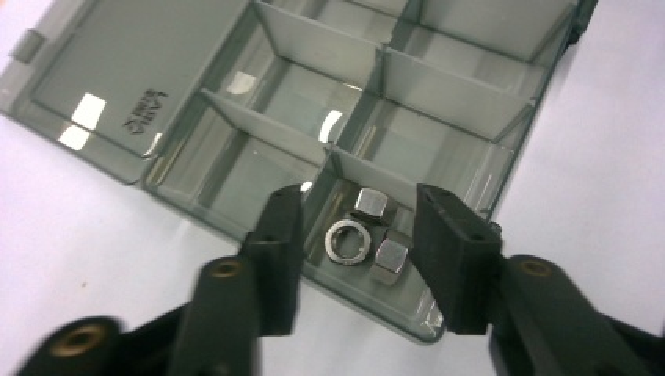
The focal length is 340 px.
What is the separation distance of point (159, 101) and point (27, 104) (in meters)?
0.09

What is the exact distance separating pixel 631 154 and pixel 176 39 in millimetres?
250

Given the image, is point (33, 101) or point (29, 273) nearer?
point (29, 273)

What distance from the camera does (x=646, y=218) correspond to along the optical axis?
0.502 feet

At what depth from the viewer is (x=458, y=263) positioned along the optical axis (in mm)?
63

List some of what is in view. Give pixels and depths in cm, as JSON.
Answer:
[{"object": "washer", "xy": [348, 240], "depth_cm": 16.6}]

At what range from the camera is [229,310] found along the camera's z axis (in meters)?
0.06

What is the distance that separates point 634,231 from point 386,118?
0.12 meters

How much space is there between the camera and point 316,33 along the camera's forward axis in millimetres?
152

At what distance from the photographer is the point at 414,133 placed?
173 mm

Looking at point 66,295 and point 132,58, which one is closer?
point 66,295

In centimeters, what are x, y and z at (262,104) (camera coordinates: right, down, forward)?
(-3.7, -4.6, 18.5)

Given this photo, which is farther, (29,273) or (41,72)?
(41,72)

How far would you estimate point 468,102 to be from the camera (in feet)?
0.48

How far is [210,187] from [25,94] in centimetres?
13.6

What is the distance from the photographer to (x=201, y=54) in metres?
0.20

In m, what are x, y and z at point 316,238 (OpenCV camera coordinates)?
(-0.007, 0.025, 0.167)

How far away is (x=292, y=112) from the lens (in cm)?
18.3
